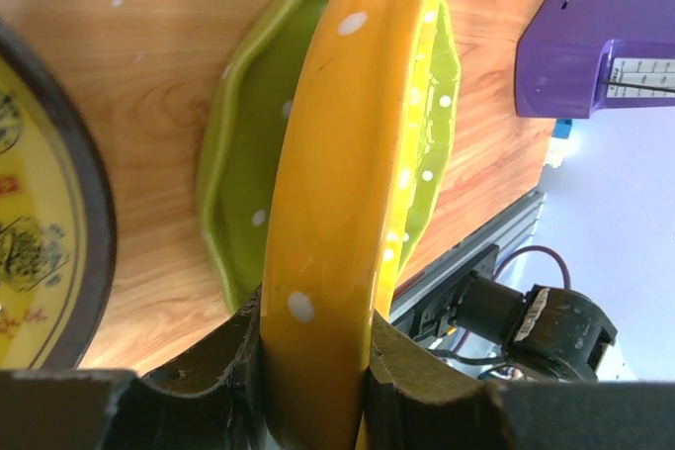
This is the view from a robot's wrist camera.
Input: How distant is the black yellow-patterned plate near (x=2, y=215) from the gripper fingertips? Measure in meters.
Output: roughly 0.094 meters
